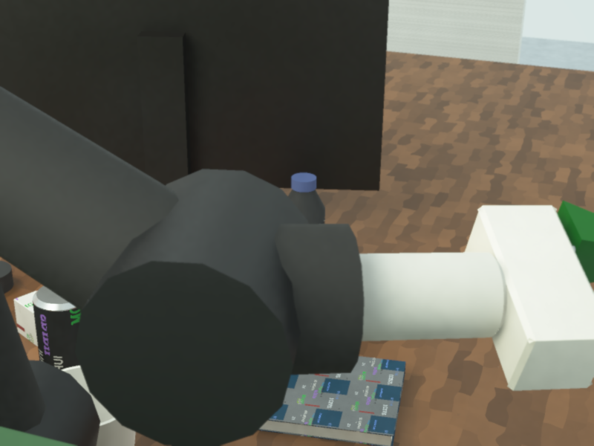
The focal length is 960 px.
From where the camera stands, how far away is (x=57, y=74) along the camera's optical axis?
3.969 ft

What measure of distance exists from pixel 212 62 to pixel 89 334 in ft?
2.661

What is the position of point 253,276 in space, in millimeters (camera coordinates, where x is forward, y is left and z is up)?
(411, 19, -23)

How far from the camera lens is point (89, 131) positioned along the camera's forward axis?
1.240m

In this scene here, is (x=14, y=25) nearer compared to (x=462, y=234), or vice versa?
(x=14, y=25)

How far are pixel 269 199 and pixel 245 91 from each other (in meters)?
0.744

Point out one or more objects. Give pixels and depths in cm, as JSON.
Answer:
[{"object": "monitor", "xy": [210, 82], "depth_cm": 120.5}]

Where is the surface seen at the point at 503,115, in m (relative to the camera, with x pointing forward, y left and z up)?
(1.783, -0.384, 0.200)

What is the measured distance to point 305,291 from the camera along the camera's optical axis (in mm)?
441

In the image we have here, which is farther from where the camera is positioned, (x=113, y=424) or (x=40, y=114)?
(x=113, y=424)

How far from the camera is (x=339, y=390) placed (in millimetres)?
950

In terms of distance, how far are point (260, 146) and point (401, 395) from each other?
413mm

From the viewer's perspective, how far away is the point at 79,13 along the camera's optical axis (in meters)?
1.175

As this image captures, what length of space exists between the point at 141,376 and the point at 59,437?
0.225 m

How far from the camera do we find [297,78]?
1197 millimetres

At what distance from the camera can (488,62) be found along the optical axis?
212.2 cm

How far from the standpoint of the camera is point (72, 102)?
4.018 ft

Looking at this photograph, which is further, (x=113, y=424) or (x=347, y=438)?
(x=347, y=438)
